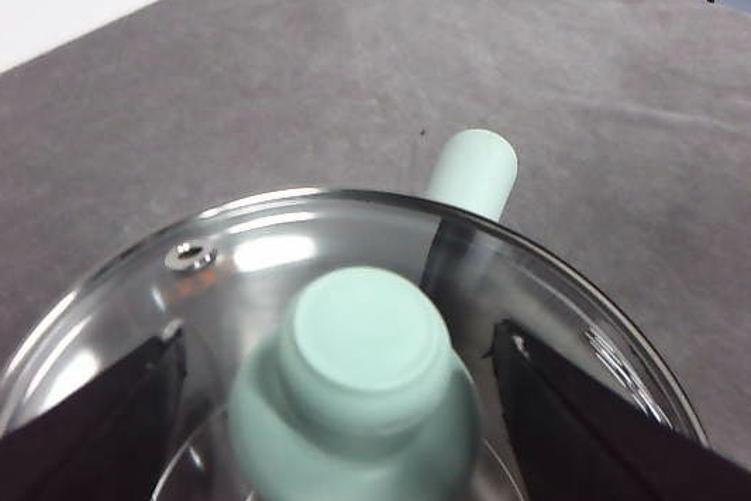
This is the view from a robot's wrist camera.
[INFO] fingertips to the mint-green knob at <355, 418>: 19 mm
